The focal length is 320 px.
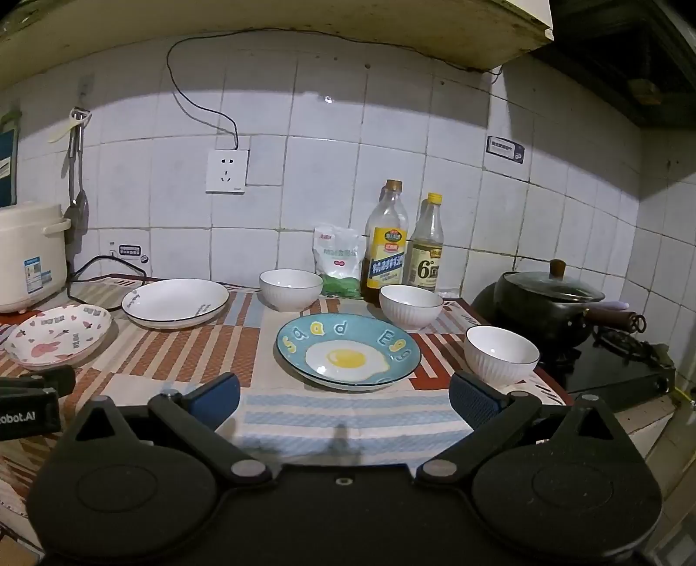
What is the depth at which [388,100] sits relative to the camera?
23.70 inches

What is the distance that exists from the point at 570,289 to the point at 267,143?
0.697 meters

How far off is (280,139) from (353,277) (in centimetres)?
33.4

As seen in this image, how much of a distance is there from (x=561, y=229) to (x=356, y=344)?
72.5 centimetres

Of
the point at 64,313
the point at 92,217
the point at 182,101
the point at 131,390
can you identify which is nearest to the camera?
the point at 131,390

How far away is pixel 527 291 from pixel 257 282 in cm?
58.0

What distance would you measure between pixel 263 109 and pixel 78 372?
0.589 metres

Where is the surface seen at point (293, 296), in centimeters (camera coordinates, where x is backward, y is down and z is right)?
(-56.0, -0.9, -8.5)

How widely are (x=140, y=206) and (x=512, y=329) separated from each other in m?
0.866

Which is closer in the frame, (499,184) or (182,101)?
(182,101)

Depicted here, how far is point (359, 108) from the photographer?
60.3cm

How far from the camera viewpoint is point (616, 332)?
0.756 m

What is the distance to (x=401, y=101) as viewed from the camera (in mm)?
606

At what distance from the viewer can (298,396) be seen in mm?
368

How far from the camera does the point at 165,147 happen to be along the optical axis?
1.869 feet

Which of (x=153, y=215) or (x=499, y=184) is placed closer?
(x=153, y=215)

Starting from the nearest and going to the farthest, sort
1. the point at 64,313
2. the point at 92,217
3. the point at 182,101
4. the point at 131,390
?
the point at 131,390
the point at 64,313
the point at 182,101
the point at 92,217

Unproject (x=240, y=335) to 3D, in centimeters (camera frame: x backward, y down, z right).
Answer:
(-49.4, 5.3, -16.2)

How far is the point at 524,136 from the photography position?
661mm

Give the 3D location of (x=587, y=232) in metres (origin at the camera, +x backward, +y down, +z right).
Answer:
(-0.782, -0.217, 0.763)

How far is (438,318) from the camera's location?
0.655 metres

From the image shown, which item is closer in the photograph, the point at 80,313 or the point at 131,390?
the point at 131,390

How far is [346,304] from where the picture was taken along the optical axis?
0.661m
